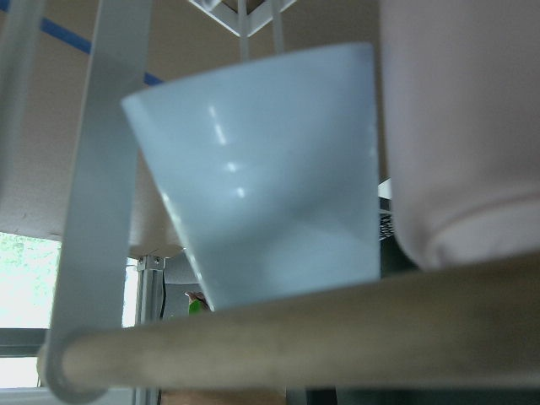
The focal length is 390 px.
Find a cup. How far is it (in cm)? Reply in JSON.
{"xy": [259, 149], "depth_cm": 8.9}
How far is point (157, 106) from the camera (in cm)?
9.4
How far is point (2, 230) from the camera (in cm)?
50.7
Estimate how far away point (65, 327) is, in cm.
9.9
